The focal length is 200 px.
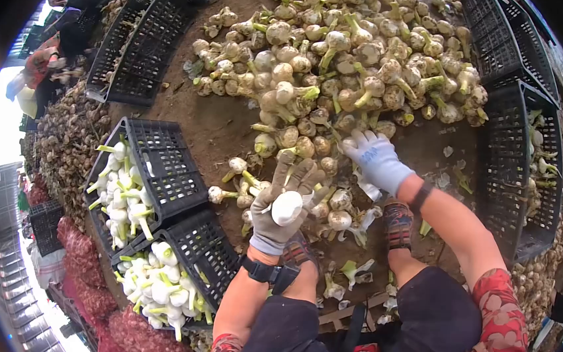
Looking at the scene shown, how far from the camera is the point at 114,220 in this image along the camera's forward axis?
1.416 ft

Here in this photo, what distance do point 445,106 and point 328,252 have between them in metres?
0.523

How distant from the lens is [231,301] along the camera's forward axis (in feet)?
0.989

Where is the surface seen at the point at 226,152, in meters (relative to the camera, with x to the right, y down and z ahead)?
(-0.162, -0.069, 0.585)

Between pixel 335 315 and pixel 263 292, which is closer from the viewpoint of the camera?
pixel 263 292

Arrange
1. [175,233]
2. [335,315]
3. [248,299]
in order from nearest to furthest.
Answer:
[248,299], [175,233], [335,315]

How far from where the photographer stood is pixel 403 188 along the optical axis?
322mm

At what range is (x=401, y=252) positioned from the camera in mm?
409

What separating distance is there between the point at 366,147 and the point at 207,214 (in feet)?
1.552

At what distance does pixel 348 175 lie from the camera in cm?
50.7

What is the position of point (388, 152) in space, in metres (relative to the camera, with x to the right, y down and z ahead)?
(0.212, -0.051, 0.363)

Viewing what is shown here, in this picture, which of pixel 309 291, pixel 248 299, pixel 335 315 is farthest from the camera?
pixel 335 315

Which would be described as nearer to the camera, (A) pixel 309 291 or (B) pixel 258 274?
(B) pixel 258 274

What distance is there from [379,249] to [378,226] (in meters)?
0.074

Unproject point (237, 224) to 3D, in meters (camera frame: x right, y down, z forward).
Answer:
(-0.137, 0.150, 0.611)

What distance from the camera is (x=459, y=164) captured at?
418mm

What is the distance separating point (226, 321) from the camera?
0.277 metres

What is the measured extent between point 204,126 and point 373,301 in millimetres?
779

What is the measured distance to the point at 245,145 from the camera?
0.567 metres

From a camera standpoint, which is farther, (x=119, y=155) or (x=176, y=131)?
(x=176, y=131)

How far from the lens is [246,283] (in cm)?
31.4

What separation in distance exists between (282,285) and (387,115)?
461 millimetres

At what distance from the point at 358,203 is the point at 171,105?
68.3 cm
